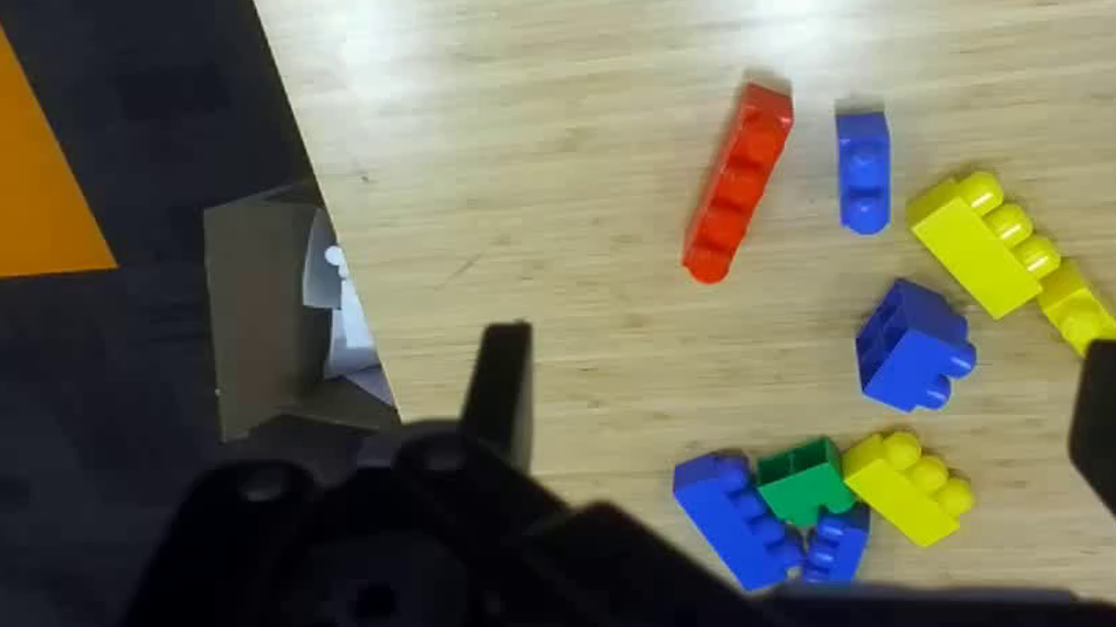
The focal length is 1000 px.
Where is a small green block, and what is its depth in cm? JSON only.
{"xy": [804, 488], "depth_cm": 80.3}
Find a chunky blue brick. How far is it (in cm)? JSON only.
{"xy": [914, 351], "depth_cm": 67.5}
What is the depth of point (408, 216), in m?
0.757
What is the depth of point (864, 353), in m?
0.726
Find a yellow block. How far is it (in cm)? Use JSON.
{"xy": [901, 481], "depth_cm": 78.7}
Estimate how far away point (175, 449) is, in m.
2.262
